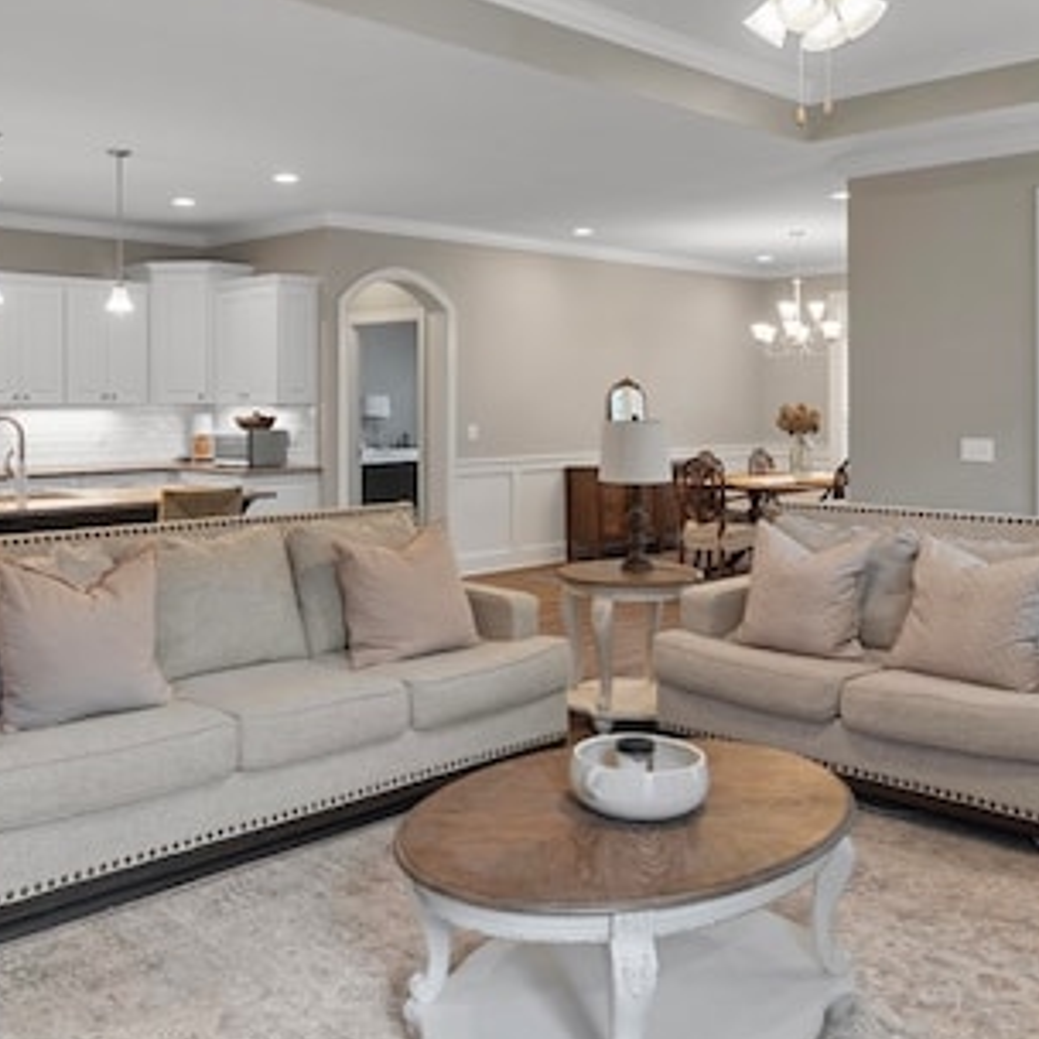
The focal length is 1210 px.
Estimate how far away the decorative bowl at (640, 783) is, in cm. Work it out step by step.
Opposite edges: (568, 777), (710, 777)
Real size ≈ 30.9 cm
Size in pixels = 710 - 568 = 142 px
Depth = focal length · real size / size in pixels = 1210 · 30.9 / 142 = 263.3 cm
